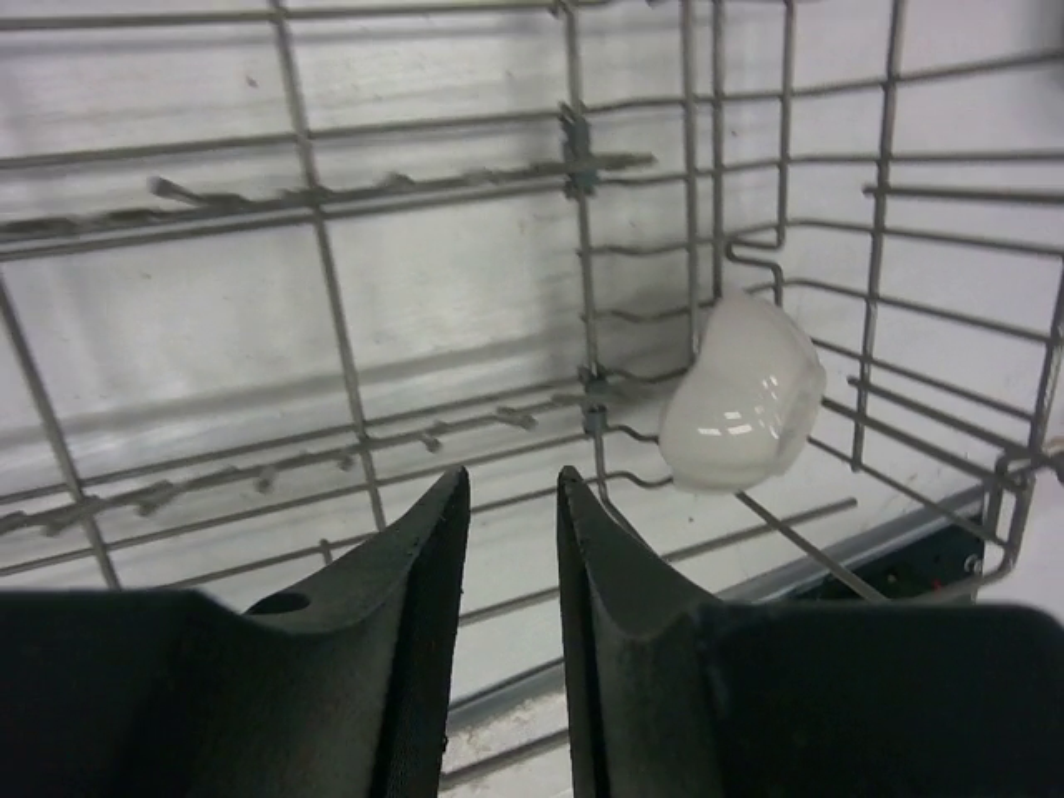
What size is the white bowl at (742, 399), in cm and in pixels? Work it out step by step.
True size ≈ 8.3 cm
Edges: (703, 492), (787, 317)
Size in the image = √((787 - 703)² + (492 - 317)²) = 194 px
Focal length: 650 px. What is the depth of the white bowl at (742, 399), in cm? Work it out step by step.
Distance = focal length · true size / size in the image = 650 · 8.3 / 194 = 27.8 cm
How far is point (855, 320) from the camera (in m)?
0.398
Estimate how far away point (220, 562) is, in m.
0.305
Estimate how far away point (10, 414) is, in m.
0.261
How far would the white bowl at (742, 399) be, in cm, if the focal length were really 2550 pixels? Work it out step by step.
Distance = focal length · true size / size in the image = 2550 · 8.3 / 194 = 109.1 cm
